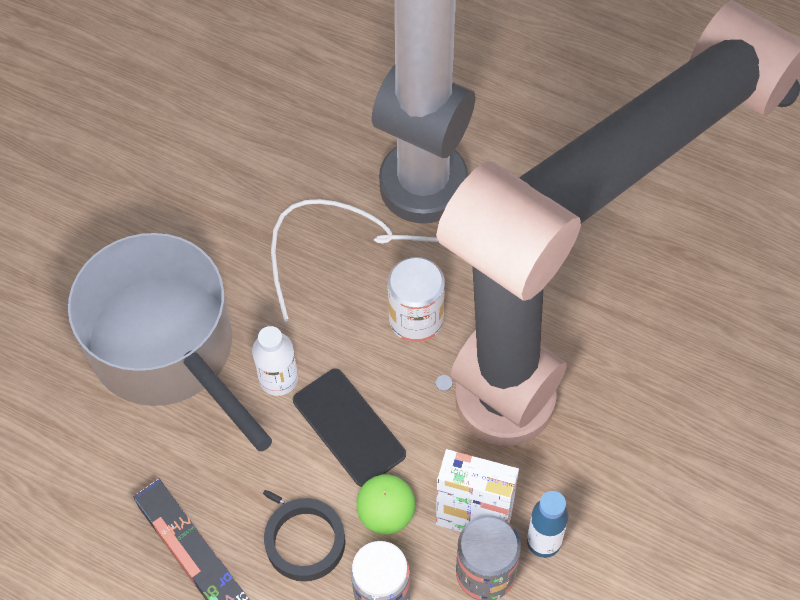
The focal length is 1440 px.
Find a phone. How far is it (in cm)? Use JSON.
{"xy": [349, 427], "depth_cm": 186.9}
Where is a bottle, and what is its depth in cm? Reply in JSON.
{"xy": [547, 525], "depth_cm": 169.8}
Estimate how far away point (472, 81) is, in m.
2.138
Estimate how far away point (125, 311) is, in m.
1.959
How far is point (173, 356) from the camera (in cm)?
192.6
